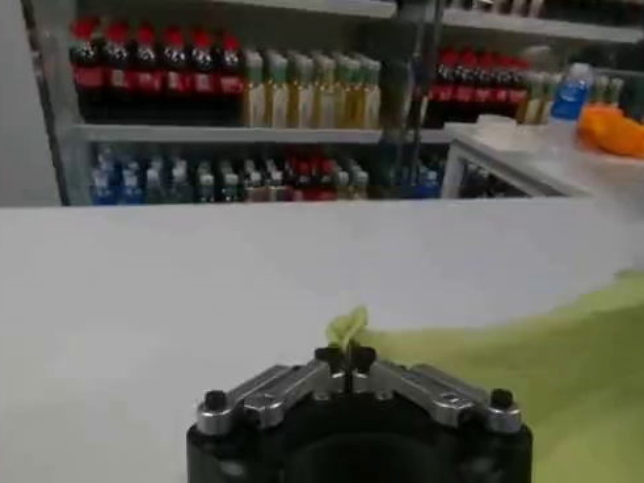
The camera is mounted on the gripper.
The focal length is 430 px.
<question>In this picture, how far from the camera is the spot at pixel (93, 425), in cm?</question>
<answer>Approximately 27.2 cm.</answer>
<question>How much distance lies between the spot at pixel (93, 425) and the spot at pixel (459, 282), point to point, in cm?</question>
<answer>Roughly 36.5 cm.</answer>
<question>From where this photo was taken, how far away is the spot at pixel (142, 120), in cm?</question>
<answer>I'd say 117.6 cm.</answer>
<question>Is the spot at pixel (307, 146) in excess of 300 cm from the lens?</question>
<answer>nope</answer>
